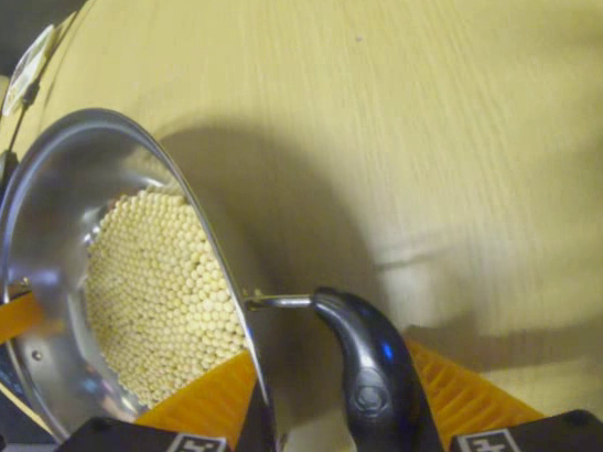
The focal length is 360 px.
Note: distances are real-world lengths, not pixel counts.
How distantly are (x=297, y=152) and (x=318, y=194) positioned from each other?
0.098 feet

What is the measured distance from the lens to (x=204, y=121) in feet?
0.732

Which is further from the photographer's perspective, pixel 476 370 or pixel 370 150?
pixel 370 150

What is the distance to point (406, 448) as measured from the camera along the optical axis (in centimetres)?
8.9

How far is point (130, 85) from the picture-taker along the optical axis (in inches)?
10.80

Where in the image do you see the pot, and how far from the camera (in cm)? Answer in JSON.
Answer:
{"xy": [67, 185], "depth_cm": 22.1}

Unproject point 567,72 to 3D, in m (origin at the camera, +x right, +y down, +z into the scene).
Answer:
(0.133, -0.087, 0.126)

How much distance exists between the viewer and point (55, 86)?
368 mm

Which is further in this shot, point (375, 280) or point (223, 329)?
point (223, 329)

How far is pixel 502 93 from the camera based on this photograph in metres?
0.142

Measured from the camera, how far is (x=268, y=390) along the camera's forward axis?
0.358 ft

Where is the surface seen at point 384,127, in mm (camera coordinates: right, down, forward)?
(41, -56, 168)

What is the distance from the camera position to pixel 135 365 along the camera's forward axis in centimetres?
22.7

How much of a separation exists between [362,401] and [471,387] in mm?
37

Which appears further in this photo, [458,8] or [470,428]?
[458,8]

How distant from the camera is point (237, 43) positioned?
0.220 m

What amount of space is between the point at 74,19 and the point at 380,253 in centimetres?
61.9

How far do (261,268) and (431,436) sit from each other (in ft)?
0.439
